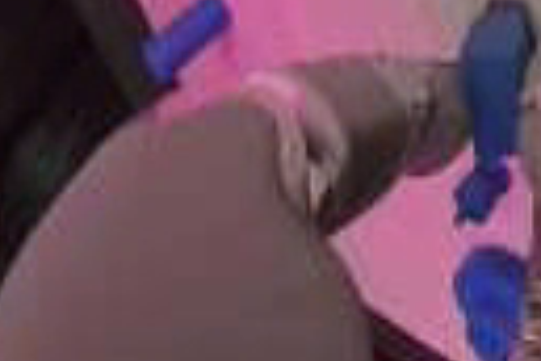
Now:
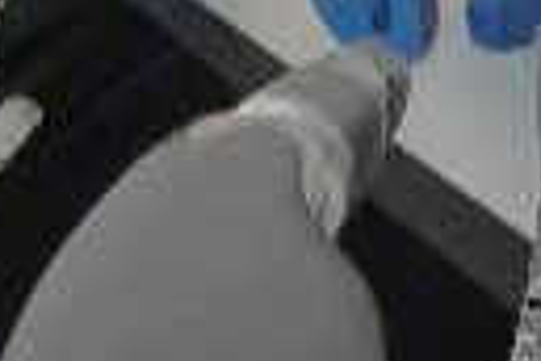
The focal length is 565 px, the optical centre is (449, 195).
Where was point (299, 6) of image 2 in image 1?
[434, 320]
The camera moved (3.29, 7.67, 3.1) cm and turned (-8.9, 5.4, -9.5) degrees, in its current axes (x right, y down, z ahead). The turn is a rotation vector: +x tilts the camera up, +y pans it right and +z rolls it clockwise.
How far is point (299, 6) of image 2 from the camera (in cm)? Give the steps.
Same point in image 1: (434, 320)
Lens distortion: too large to triangulate
Depth ≈ 26.6 cm
